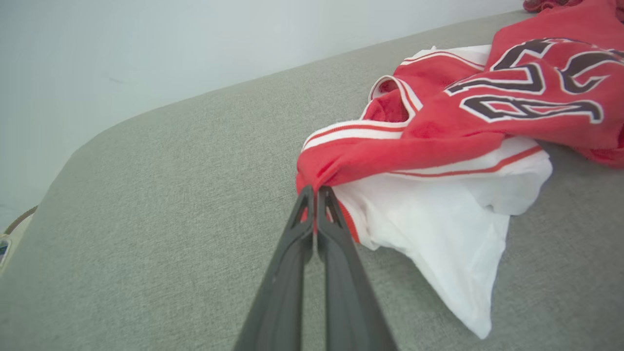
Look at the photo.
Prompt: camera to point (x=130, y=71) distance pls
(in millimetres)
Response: 436 mm

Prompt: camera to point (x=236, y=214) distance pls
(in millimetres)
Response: 185 mm

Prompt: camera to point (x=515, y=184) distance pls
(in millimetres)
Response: 121 mm

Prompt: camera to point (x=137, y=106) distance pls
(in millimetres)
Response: 479 mm

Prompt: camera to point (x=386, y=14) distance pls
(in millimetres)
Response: 500 mm

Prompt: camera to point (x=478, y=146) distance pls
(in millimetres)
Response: 105 mm

